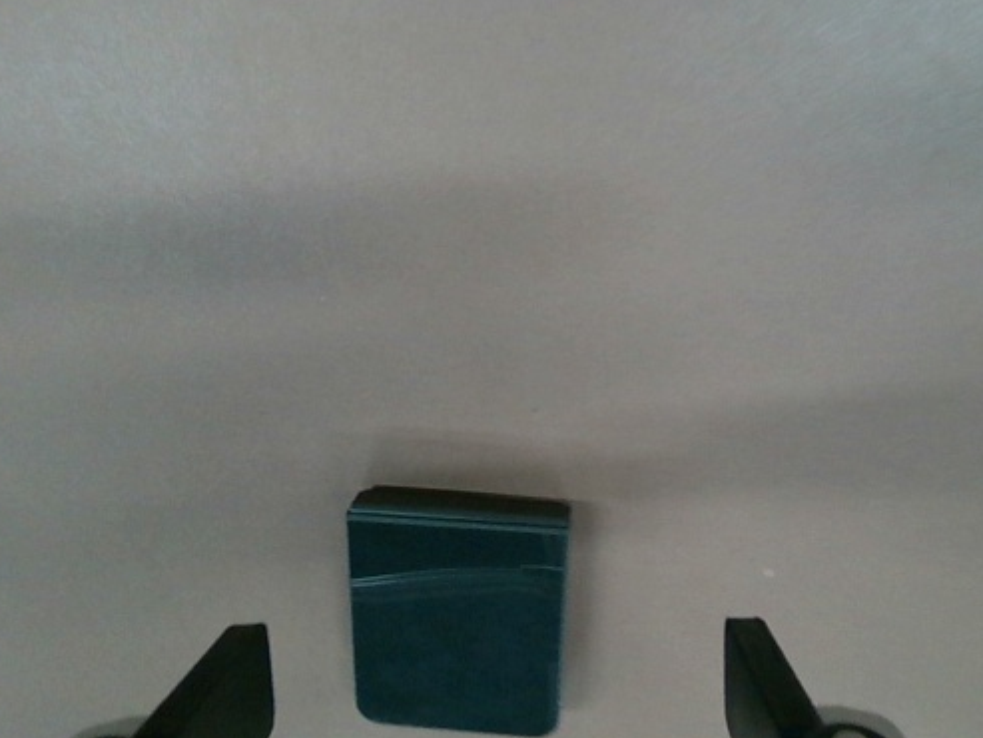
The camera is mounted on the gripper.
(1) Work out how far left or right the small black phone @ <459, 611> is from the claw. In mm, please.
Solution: left 17 millimetres
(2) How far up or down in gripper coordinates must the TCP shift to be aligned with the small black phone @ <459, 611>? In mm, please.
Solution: down 31 millimetres
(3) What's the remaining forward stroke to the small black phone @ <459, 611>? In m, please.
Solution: approximately 0.079 metres
